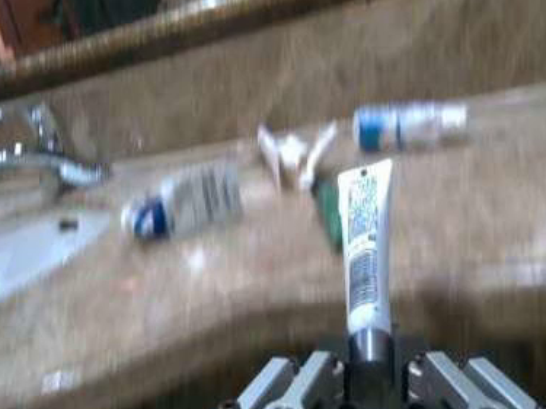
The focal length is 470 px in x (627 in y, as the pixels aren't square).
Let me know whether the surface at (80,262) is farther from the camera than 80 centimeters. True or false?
False.
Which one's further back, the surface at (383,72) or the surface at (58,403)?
The surface at (383,72).
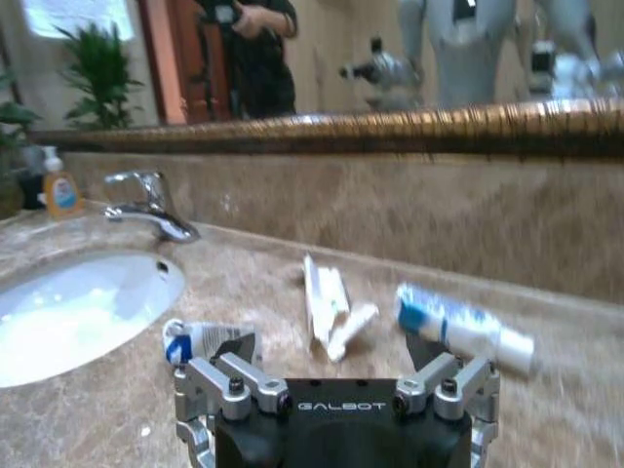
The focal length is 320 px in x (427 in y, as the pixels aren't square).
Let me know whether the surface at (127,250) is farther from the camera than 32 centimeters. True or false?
True.
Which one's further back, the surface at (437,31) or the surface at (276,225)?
The surface at (437,31).
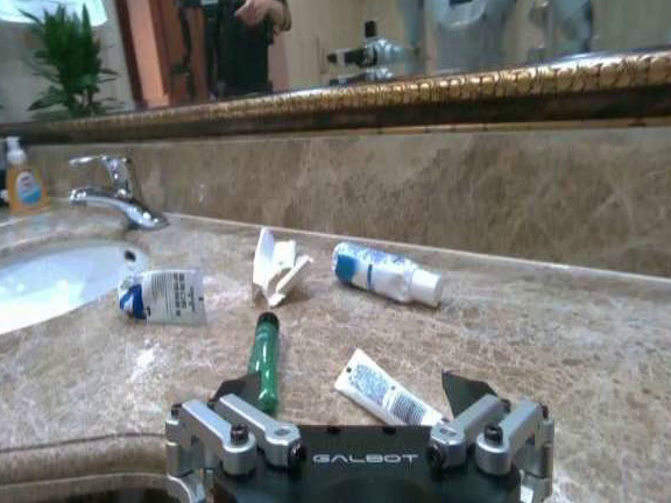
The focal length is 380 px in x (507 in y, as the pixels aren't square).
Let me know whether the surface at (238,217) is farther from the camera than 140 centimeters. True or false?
False.
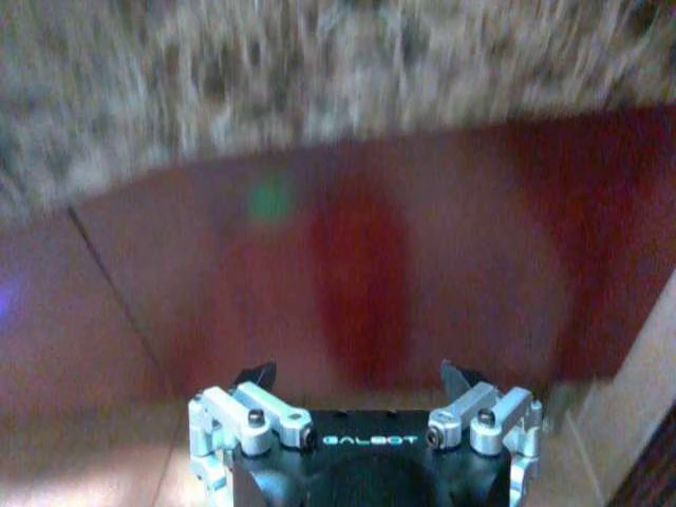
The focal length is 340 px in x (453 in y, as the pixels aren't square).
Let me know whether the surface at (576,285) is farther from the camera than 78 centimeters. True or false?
False.
